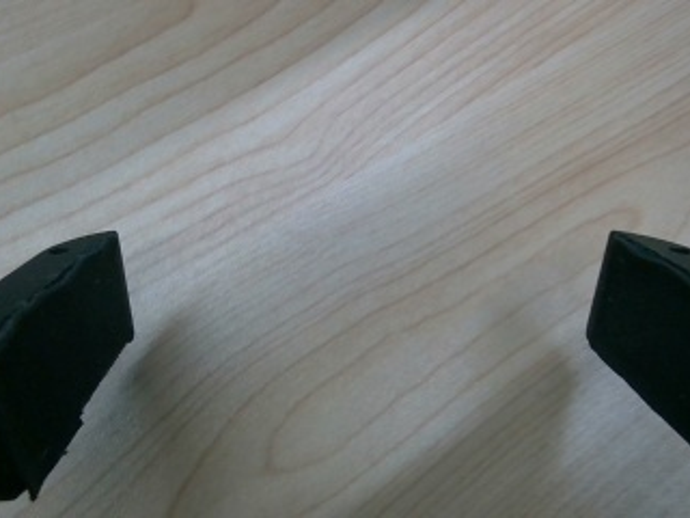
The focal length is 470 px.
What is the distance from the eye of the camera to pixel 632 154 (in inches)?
5.25

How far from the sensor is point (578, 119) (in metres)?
0.14

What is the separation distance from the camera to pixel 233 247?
0.12m

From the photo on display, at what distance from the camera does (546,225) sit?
4.84 inches

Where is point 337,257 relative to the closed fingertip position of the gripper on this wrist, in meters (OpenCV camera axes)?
(-0.007, -0.002, 0.004)

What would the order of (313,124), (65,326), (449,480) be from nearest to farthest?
(65,326)
(449,480)
(313,124)

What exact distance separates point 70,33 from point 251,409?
125 mm

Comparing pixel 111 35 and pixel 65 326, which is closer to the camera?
pixel 65 326

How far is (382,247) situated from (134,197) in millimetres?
65

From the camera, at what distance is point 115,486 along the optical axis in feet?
0.31

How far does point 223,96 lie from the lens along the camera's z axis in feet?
0.43

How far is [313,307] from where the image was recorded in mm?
110

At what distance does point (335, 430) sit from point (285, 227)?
0.163 ft

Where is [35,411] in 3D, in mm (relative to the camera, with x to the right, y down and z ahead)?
(-41, 20, 60)

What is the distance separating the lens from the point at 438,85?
0.14 metres

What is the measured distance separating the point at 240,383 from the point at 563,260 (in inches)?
3.32

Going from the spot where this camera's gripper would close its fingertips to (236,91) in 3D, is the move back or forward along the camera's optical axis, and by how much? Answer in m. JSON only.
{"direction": "forward", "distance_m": 0.022}

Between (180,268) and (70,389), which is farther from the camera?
(180,268)

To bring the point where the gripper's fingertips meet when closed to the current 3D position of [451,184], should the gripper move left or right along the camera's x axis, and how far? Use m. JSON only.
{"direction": "right", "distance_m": 0.023}

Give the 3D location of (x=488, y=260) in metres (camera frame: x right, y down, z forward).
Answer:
(0.036, 0.000, 0.118)

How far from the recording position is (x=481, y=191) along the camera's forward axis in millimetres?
126

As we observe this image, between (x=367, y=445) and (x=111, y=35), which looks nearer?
(x=367, y=445)

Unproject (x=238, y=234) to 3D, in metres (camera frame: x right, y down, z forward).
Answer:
(-0.027, -0.006, 0.117)

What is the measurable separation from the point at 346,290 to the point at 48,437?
0.220 feet

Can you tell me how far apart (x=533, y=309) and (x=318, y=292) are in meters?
0.05

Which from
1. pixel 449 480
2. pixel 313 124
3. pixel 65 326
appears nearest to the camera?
pixel 65 326

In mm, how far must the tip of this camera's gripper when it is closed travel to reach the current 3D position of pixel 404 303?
12
